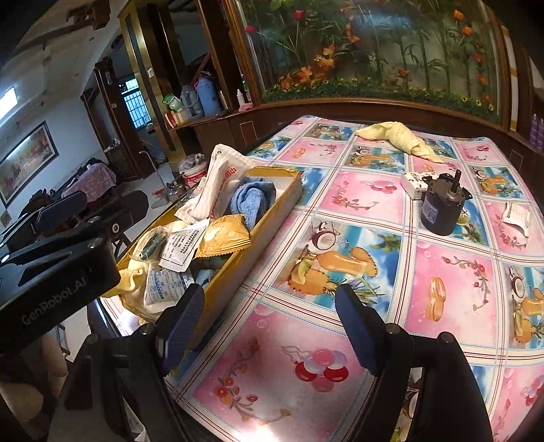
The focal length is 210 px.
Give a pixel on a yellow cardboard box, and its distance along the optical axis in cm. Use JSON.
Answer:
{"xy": [269, 218], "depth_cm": 25.4}

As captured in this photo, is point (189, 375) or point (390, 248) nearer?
point (189, 375)

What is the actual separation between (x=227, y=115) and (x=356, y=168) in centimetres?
138.4

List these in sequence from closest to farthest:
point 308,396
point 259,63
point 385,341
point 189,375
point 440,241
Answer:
point 385,341, point 308,396, point 189,375, point 440,241, point 259,63

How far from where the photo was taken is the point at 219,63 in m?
1.207

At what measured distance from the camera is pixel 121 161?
10.232 ft

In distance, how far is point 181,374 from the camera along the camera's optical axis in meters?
0.163

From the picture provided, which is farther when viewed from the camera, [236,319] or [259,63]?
[259,63]

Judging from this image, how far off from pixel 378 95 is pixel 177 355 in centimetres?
145.5

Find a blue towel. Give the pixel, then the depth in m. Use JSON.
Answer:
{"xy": [253, 197], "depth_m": 0.267}

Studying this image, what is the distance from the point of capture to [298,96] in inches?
47.96

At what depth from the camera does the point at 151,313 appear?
0.694 ft

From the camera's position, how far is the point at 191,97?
1.461 m

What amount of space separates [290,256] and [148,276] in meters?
0.176

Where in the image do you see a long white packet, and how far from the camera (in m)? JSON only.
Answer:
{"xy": [218, 184], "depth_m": 0.272}

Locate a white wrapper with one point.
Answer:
(519, 216)

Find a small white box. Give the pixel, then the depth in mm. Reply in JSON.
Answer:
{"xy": [413, 180], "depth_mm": 267}

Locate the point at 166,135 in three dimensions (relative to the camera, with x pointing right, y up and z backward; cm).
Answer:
(-114.8, 105.7, -194.7)

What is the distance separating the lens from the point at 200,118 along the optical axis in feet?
5.135

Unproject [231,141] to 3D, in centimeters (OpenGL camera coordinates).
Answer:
(-29.9, 70.2, -152.8)

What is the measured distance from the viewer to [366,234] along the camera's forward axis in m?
0.249

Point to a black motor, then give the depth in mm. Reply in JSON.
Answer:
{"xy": [442, 207], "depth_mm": 189}
